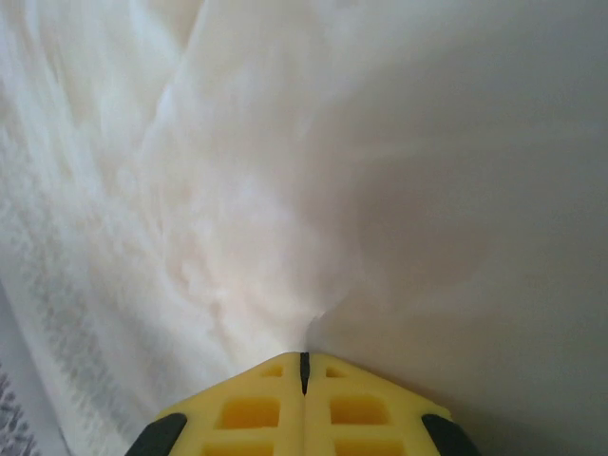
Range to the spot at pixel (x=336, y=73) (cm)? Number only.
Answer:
6.4
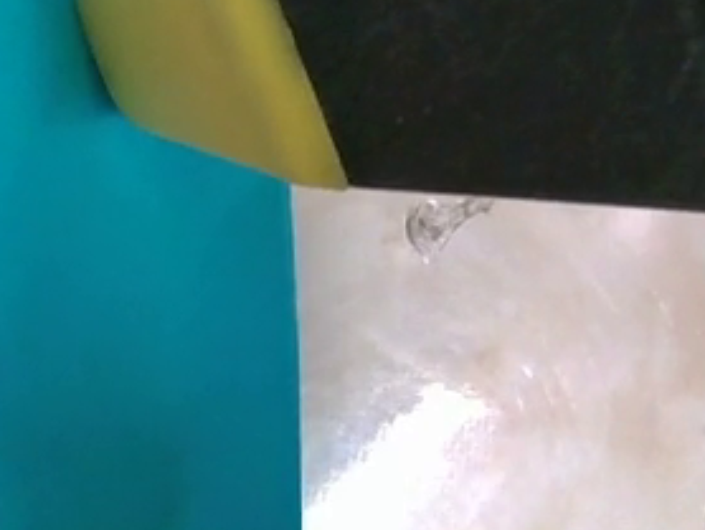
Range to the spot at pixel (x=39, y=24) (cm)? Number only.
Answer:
11.0
